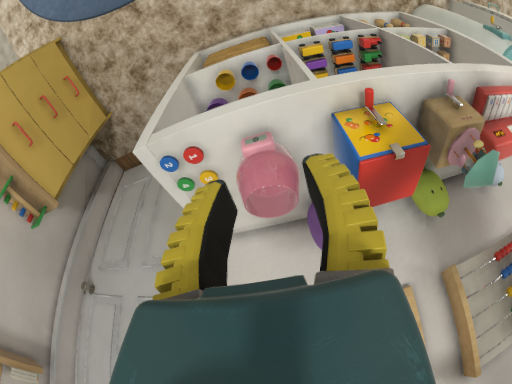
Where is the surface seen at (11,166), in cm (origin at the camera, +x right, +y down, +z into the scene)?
(-89.7, -9.4, 42.7)

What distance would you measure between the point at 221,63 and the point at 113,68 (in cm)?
75.4

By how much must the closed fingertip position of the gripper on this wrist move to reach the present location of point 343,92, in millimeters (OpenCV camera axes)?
(145, -172, 191)

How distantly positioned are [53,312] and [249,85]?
4.739 ft

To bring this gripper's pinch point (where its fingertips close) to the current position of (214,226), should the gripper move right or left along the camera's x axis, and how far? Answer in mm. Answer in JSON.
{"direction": "left", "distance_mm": 29}

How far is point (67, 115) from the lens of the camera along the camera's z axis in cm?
72.6

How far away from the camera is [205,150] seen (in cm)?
41.6

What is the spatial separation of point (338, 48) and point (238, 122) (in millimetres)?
470

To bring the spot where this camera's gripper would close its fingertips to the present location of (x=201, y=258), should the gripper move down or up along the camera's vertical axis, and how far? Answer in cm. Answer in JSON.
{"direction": "down", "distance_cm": 2.9}

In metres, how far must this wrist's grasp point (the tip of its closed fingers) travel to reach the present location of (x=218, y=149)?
0.300

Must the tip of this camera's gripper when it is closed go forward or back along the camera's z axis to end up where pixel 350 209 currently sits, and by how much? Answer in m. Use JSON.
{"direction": "back", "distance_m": 0.061}

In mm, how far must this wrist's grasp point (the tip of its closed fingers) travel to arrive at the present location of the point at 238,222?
498

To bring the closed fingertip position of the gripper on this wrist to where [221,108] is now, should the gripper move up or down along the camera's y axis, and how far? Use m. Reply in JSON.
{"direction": "up", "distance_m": 0.152}

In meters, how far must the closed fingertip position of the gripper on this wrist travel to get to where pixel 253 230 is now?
0.538

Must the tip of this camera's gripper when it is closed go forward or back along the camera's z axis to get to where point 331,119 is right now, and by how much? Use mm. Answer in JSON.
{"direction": "forward", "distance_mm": 231}

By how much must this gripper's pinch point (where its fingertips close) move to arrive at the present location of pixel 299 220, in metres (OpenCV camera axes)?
(0.122, 0.086, 0.496)

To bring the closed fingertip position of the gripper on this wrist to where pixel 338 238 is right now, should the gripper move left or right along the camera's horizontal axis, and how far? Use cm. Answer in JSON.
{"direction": "right", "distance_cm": 2.0}

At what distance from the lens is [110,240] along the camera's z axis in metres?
1.028

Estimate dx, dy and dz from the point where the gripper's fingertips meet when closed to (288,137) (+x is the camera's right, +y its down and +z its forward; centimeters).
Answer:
(5.5, -10.3, 26.5)

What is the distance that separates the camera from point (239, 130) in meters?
0.386
